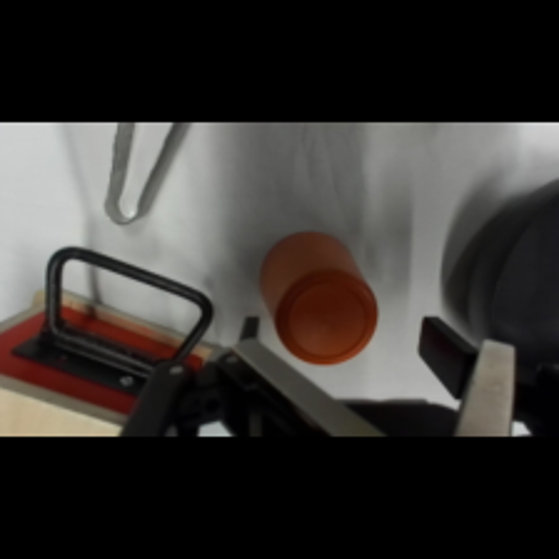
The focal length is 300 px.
Along the viewing direction, how far away is point <128, 168> (centimetres)? Number only.

21.7

Find the difference in distance from the camera, point <126, 183> versus the orange cup seen at <320, 300>. I need it in centimetres. Number only.

5.5

camera distance: point <116, 398> less than point <393, 390>?

yes

how far away is point <225, 328> from the camera in this shot
I need it in centimetres. Number only.

25.2

